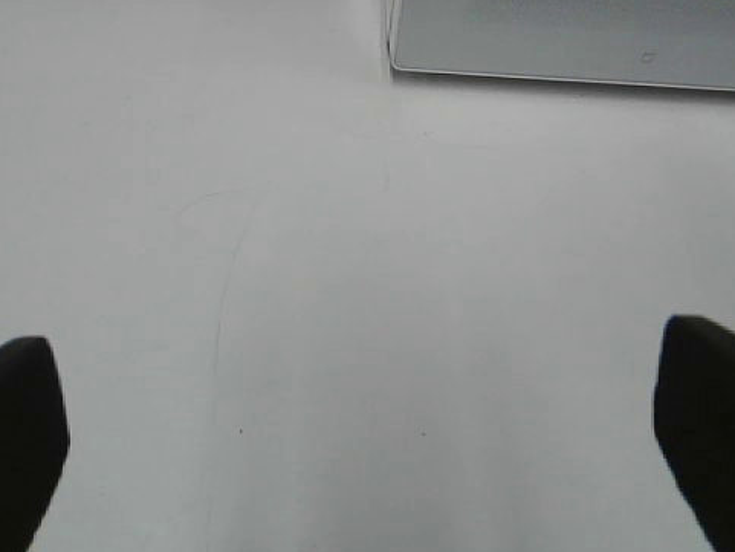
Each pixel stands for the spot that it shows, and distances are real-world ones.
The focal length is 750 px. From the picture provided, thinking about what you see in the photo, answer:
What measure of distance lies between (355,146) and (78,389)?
0.735 ft

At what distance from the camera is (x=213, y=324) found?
1.340 ft

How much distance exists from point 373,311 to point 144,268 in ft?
0.433

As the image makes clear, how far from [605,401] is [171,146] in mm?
302

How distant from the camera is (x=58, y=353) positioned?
393 mm

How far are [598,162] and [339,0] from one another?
0.244m

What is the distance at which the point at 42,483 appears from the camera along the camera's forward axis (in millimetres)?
116

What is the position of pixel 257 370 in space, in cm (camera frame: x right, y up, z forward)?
(-5.7, -4.8, 39.5)

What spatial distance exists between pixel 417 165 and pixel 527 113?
0.095 meters

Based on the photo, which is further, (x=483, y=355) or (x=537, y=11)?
(x=537, y=11)

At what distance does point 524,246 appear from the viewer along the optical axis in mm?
450

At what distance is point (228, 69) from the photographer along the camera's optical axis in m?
0.530

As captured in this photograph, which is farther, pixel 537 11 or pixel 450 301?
pixel 537 11

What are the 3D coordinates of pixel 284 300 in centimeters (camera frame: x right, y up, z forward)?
(-4.6, -1.3, 42.0)

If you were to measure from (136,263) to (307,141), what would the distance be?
13.8 centimetres

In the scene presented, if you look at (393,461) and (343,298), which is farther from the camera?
(343,298)

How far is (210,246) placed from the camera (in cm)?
43.9

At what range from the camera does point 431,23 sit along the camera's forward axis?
1.588ft

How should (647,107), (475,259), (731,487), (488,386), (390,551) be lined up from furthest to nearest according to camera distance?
(647,107)
(475,259)
(488,386)
(390,551)
(731,487)

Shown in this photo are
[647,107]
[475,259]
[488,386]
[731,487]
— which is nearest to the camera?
[731,487]

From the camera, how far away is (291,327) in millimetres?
411

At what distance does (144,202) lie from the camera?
0.456 m

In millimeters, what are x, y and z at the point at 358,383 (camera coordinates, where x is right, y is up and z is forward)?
(-5, -55, 394)
